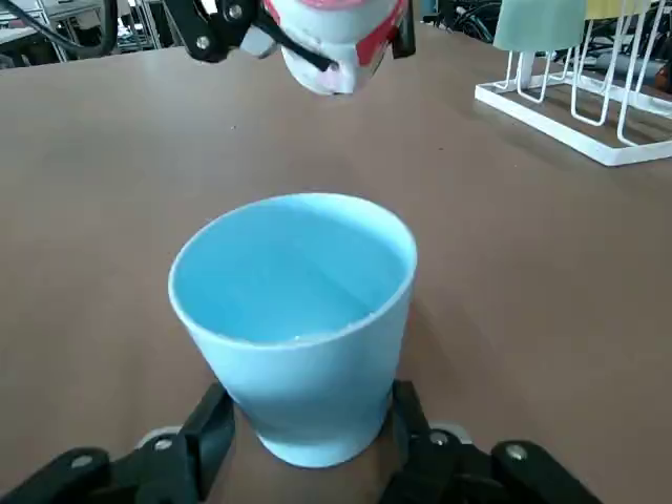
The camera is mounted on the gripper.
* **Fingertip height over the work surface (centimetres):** 2.3
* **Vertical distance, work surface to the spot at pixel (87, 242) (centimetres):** 0.0
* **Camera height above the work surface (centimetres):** 15.9
